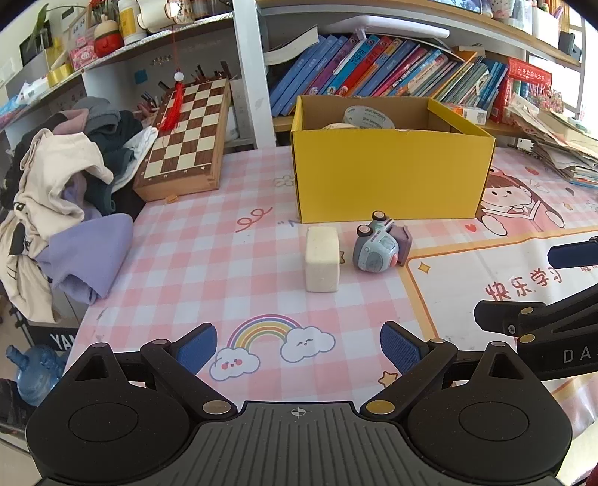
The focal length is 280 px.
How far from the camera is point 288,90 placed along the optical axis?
54.2cm

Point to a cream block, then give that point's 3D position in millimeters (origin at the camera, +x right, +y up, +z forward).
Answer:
(322, 259), at (20, -1, 238)

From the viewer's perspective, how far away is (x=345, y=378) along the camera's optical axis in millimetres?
199

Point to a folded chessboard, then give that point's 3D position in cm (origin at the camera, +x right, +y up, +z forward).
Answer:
(185,140), at (-19.7, 20.2, 42.2)

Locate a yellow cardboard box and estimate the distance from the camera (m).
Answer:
(389, 180), 0.294 m

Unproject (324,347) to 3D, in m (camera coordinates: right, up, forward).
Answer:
(0.021, -0.073, 0.221)

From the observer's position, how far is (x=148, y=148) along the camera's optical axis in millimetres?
416

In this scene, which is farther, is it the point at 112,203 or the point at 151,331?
the point at 112,203

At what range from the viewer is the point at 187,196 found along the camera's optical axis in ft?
1.398

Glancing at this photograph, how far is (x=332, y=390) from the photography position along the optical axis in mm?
193

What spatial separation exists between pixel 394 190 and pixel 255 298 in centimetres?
19.6

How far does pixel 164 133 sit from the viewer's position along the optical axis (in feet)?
1.430

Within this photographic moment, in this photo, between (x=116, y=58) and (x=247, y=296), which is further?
(x=116, y=58)

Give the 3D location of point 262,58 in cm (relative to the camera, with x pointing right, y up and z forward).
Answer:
(-7.0, 37.1, 41.7)

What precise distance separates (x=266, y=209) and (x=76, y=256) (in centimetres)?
26.3

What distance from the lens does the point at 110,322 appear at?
252 mm

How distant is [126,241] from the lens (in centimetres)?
31.2

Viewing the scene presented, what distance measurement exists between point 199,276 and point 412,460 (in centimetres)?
28.4

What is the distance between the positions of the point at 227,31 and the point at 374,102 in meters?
0.524

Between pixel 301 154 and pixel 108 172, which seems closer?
pixel 301 154
